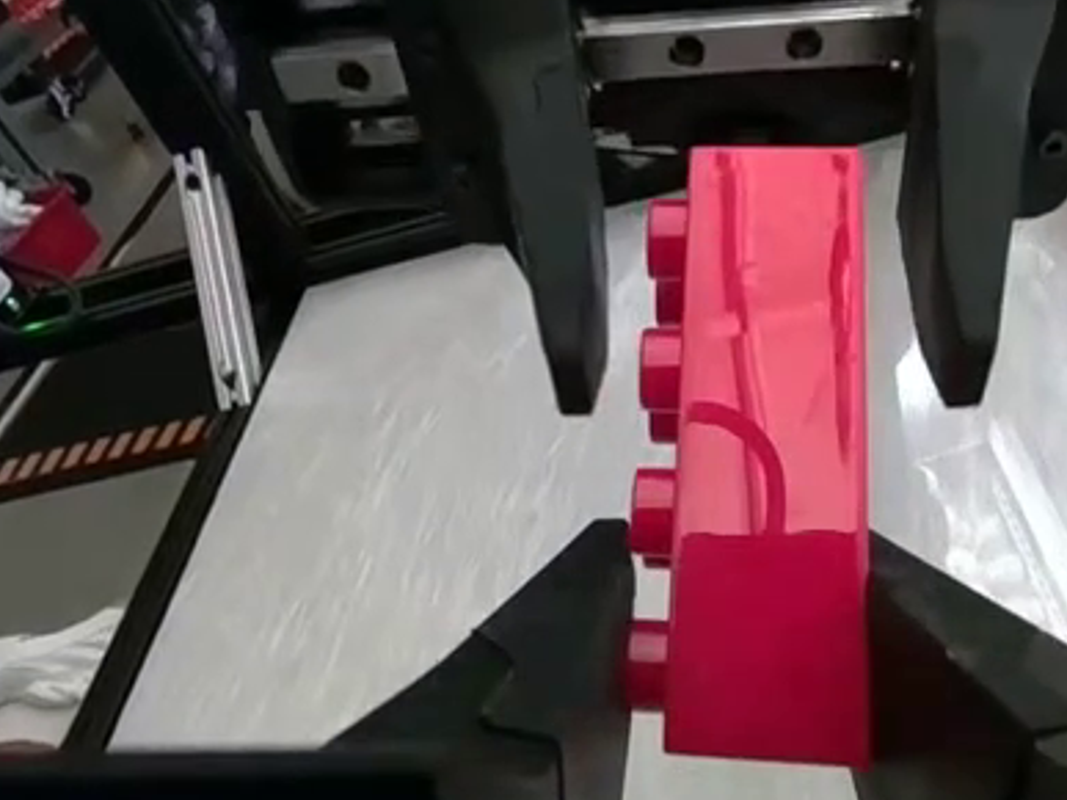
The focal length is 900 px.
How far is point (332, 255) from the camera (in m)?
0.57
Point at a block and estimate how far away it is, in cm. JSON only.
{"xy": [762, 384], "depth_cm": 9.5}
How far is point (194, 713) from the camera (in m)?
0.35
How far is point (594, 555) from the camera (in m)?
0.09
